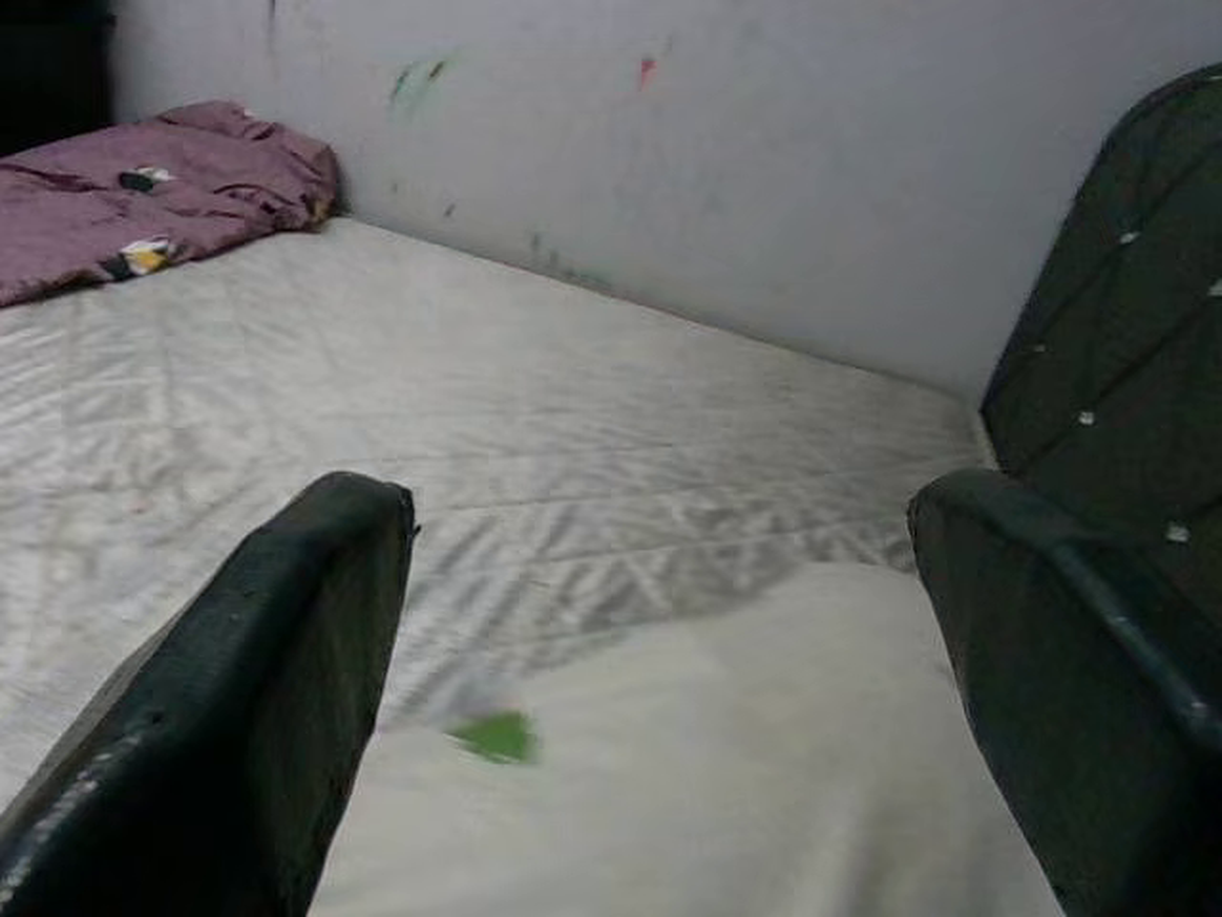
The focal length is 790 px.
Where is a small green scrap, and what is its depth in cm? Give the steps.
Position in the image: (503, 740)
Endpoints: (455, 737), (535, 737)
Size in pixels = 535 - 455 = 80 px
Real size ~ 4.0 cm
Distance from the camera = focal length * real size / size in pixels = 790 * 4.0 / 80 = 39.5 cm
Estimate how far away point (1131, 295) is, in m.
0.829
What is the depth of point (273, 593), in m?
0.066
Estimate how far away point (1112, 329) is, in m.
0.850
